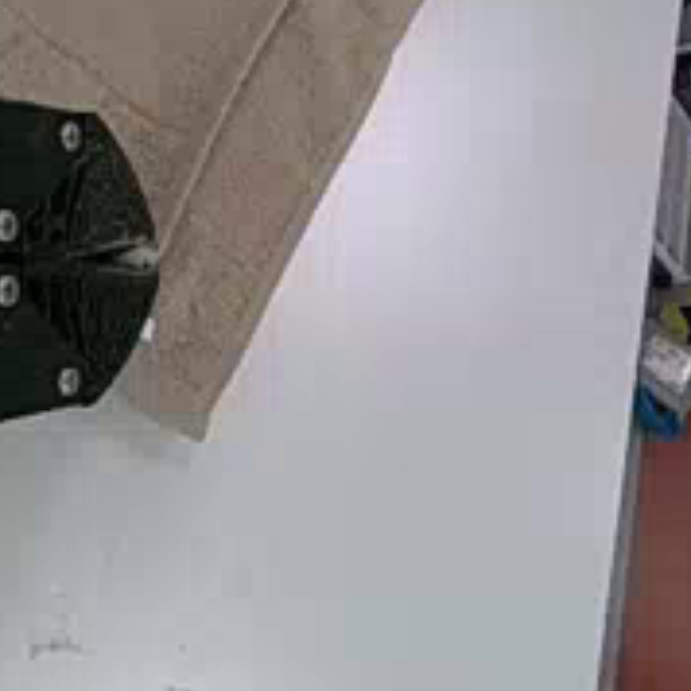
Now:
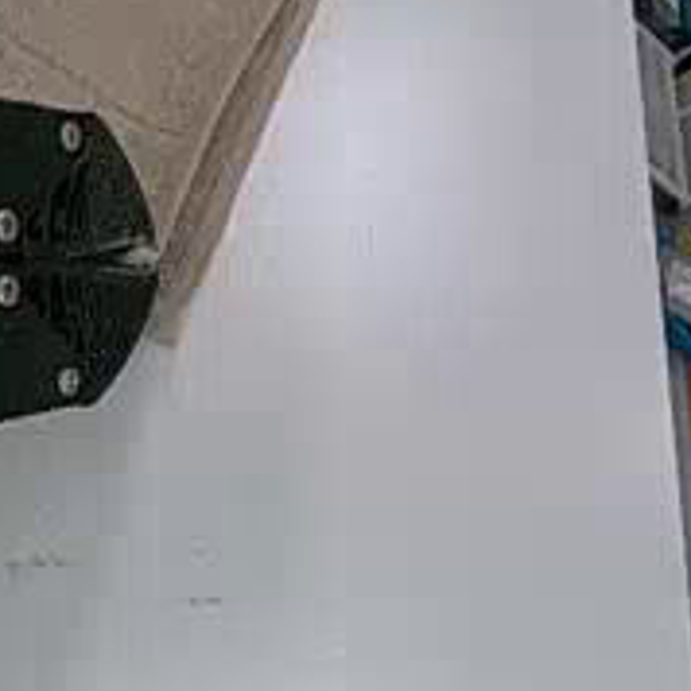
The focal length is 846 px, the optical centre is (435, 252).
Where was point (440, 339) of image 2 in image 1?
[424, 465]
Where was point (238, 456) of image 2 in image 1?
[233, 562]
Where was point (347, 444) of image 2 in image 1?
[325, 558]
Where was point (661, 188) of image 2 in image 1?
[659, 262]
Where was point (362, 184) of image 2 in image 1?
[386, 315]
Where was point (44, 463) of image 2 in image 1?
[76, 558]
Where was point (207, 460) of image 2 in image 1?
[207, 564]
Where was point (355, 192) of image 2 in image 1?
[378, 321]
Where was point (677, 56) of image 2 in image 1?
out of view
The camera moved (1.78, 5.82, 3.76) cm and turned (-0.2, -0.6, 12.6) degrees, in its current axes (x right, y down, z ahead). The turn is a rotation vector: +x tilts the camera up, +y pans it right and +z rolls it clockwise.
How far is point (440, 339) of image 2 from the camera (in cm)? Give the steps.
In image 1: (424, 465)
Lens distortion: small
Corrected for the turn = (424, 465) rotated by (0.2, 0.6, -12.6) degrees = (479, 458)
Shift in y = 458 - 339 = 119 px
Pixels from centre = 458 - 252 = 206 px
Depth = (focal length * move down - pixels from centre * move ahead) / shift = (846 * 5.82 - 206 * 3.76) / 119 = (4923.72 - 774.56) / 119 = 4149.16 / 119 = 34.9 cm
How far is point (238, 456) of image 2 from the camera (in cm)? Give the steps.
In image 1: (233, 562)
Lens distortion: small
Corrected for the turn = (233, 562) rotated by (0.2, 0.6, -12.6) degrees = (314, 594)
Shift in y = 594 - 456 = 138 px
Pixels from centre = 594 - 252 = 342 px
Depth = (focal length * move down - pixels from centre * move ahead) / shift = (846 * 5.82 - 342 * 3.76) / 138 = (4923.72 - 1285.92) / 138 = 3637.8 / 138 = 26.4 cm
